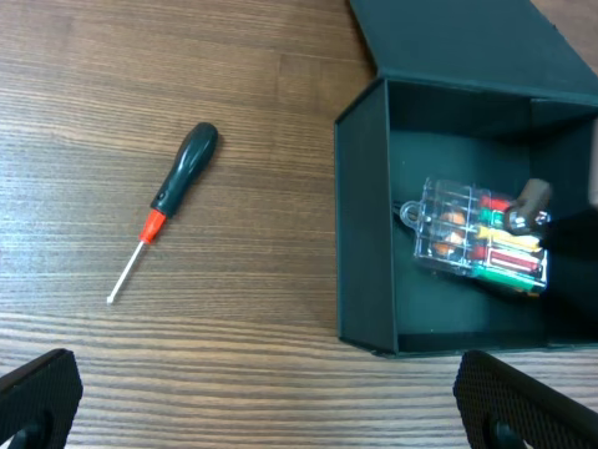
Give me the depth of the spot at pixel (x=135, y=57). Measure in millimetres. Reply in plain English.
In camera coordinates, the spot at pixel (x=135, y=57) has a depth of 302 millimetres.
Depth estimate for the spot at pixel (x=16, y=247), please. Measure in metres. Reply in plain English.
In this image, the depth of the spot at pixel (x=16, y=247) is roughly 0.261 metres.
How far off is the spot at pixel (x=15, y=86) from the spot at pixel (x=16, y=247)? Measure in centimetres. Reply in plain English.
Measured point to point, the spot at pixel (x=16, y=247) and the spot at pixel (x=15, y=86) are 11.6 centimetres apart.
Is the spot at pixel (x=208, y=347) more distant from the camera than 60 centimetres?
no
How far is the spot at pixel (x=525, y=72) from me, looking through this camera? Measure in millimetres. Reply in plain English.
The spot at pixel (x=525, y=72) is at a depth of 311 millimetres.
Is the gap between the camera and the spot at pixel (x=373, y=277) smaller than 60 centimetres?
yes
